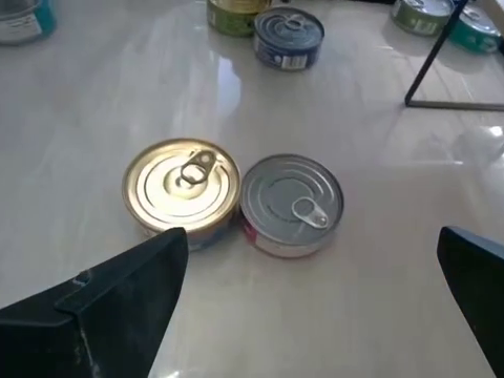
I need to center on the gold-topped tin near column 182, row 174. Shift left or right?
left
In gripper-forward terms, how far away is the silver tin near column 292, row 201 from the tips in cm? Leave out the unit.
15.6
In end-effector terms, how much left/right and up/down until the tool tip points at the blue-sided tin near column 289, row 30 in cm? Leave out the unit. Use signs: + is right and up.
(-1.1, +9.0)
Quick one: lateral offset from the jaws to the silver tin near column 292, row 201 in cm? Leave out the unit. Positive means right.
-0.8
camera to the blue-sided tin near column 289, row 30 distance pls
(Unit: cm) Leave out the unit.
40.8
